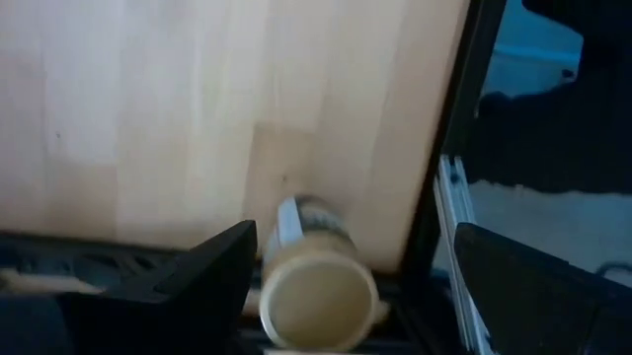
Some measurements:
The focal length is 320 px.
Give me the range from the camera to point x=401, y=84. Answer: approximately 246 mm
Give me the range from the camera to point x=513, y=248. Answer: approximately 82 mm
Give me the range from the camera to point x=387, y=37. Answer: approximately 236 mm
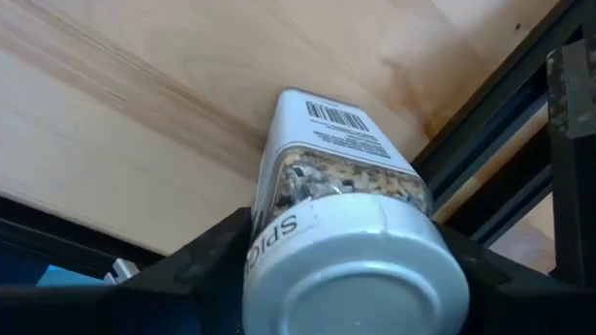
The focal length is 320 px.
Give me the range from the camera to point x=491, y=196. Answer: approximately 191 mm
Give me the range from the camera to point x=237, y=237. Answer: approximately 78 mm
Give me the range from the camera to point x=135, y=79. Answer: approximately 132 mm
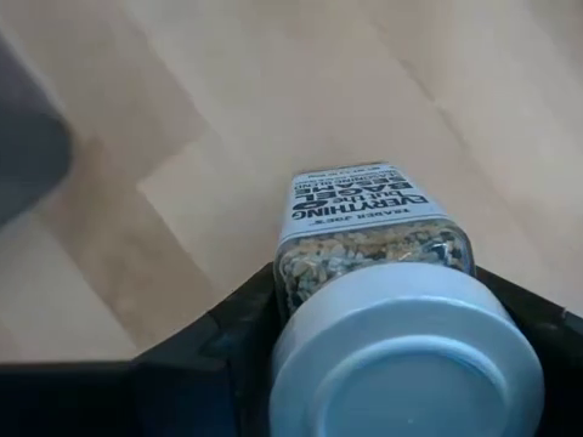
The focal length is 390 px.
Give me the range from the camera to point x=152, y=185. Answer: approximately 206 mm
Give me the range from the camera to point x=256, y=385. Answer: approximately 77 mm
Give me the range from the camera to point x=434, y=94. Answer: approximately 196 mm
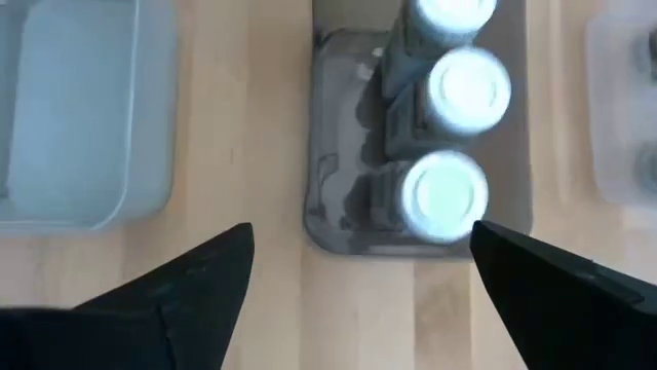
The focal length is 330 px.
Give me the range from the camera to point x=636, y=284. Answer: approximately 65 mm
Give me the range from the camera to point x=651, y=299. Answer: approximately 61 mm
Give me the range from the camera to point x=589, y=267. Answer: approximately 75 mm
